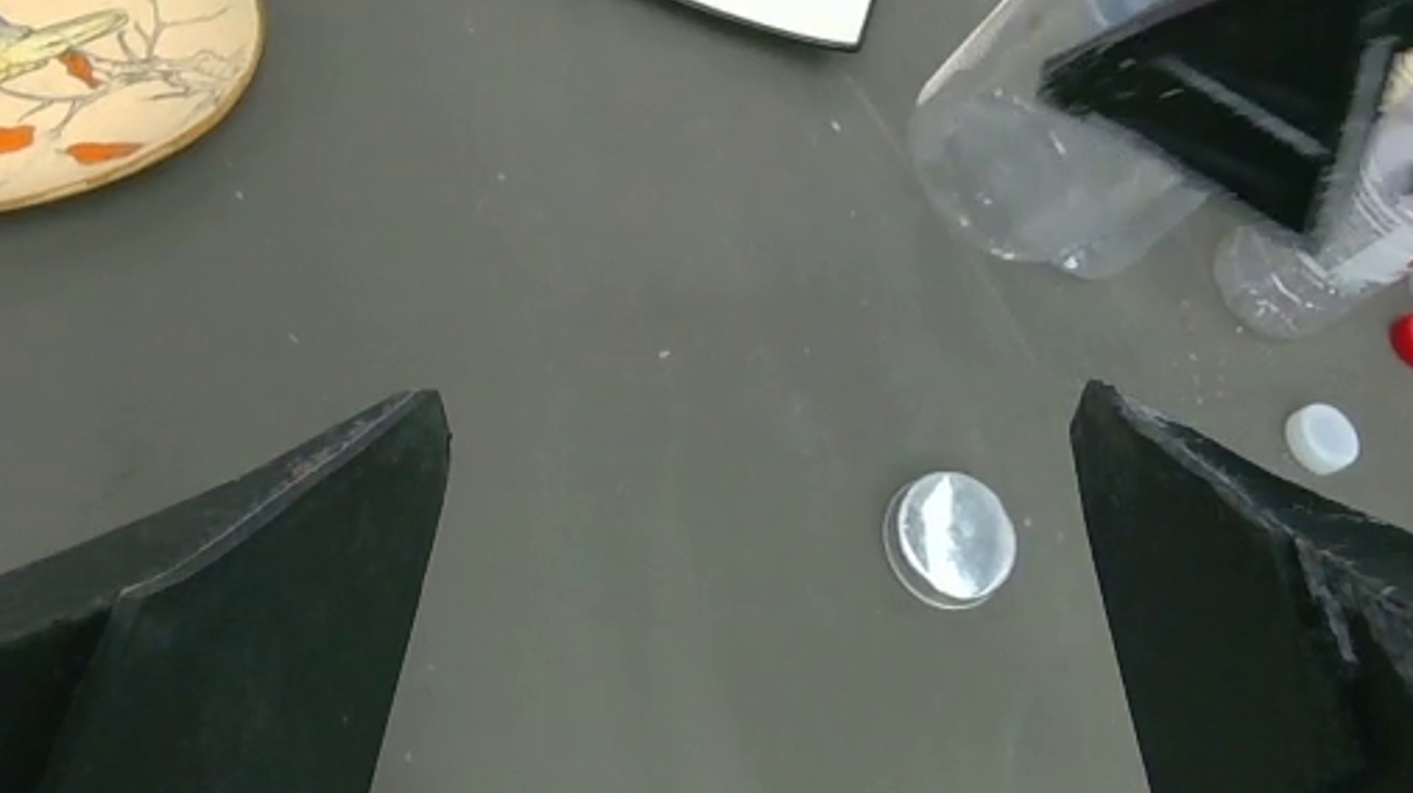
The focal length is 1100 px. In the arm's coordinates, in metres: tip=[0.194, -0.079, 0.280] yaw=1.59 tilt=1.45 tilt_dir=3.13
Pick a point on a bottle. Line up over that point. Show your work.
Bottle: at (1042, 185)
Spot straight below the gripper: (539, 745)
Offset right in the picture ≈ 0.122 m
Offset up in the picture ≈ 0.144 m
Picture right, in the arm's axes = (cos(yaw), sin(yaw)) = (cos(1.59), sin(1.59)) = (-0.019, 1.000)
Picture up, in the arm's axes = (-sin(yaw), cos(yaw)) = (-1.000, -0.019)
Move = offset right × picture right + offset up × picture up = 0.122 × (-0.019, 1.000) + 0.144 × (-1.000, -0.019) = (-0.146, 0.119) m
New position = tip + move = (0.194, -0.079) + (-0.146, 0.119) = (0.048, 0.040) m
Distance to move = √((-0.146)² + 0.119²) = 0.188 m
Lined up to begin with (within 0.02 m)? 0.188 ≥ 0.02, so no
